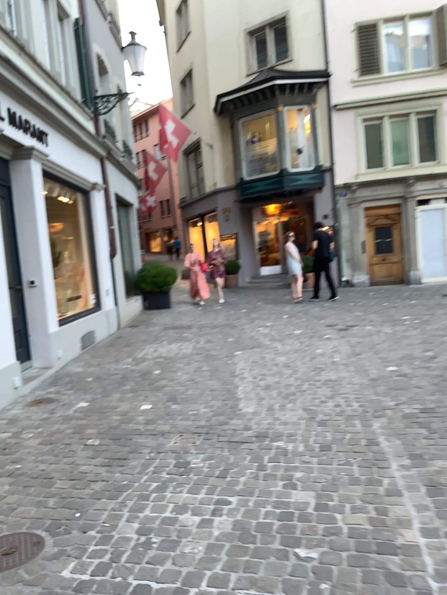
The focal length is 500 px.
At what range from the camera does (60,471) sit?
10.2 ft

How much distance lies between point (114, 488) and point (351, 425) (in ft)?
5.62

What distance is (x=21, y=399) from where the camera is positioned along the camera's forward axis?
474 centimetres

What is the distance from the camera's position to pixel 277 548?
7.23 feet

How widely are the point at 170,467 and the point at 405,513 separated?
1.38m

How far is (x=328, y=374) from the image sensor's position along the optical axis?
16.2 ft

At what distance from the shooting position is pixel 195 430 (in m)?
3.68

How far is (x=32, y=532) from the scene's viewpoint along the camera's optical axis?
2.47 m

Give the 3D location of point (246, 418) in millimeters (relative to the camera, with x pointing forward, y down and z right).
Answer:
(3863, 986, 188)

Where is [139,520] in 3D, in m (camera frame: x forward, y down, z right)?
(2.50, 1.15, -0.41)

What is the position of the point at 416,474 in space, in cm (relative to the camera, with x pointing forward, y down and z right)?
(282, 103, 109)

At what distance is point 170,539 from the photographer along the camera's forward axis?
7.63ft

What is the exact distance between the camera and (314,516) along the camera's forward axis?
2441 mm

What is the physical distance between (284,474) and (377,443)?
738 mm

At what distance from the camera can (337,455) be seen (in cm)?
311
